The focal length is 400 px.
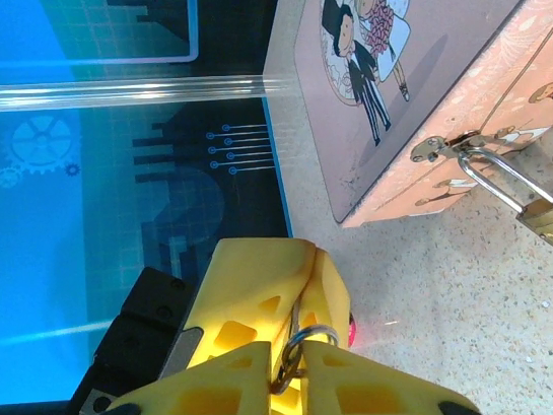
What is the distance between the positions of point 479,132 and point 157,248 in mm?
715

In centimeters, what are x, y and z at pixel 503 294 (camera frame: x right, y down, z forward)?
(14.8, 5.7, 25.4)

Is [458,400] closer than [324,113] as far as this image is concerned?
Yes

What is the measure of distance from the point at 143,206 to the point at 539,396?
74.9 cm

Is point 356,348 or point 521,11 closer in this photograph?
point 521,11

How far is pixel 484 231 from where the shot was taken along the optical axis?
0.266 metres

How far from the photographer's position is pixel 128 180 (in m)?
0.846

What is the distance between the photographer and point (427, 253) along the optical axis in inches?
13.19

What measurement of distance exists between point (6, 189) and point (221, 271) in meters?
0.858

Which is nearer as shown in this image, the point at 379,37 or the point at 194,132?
the point at 379,37

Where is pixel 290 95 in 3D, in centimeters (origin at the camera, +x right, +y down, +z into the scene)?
(2.5, -19.5, 69.6)

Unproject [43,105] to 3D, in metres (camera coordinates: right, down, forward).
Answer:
(-0.504, -0.222, 0.862)

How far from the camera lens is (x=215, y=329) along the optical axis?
112 millimetres

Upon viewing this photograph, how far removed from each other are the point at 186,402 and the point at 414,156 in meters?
0.167

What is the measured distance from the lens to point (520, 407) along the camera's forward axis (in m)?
0.249

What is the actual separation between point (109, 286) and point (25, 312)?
0.148 meters

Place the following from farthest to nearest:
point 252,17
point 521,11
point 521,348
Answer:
point 252,17, point 521,348, point 521,11

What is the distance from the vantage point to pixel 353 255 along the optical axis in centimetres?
49.3

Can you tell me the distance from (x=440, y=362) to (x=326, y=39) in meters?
0.276

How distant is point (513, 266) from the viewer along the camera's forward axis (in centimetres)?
24.3

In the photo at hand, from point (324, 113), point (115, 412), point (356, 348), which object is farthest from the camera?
point (356, 348)

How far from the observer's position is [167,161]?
87.5cm

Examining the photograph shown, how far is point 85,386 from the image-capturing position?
14.2cm
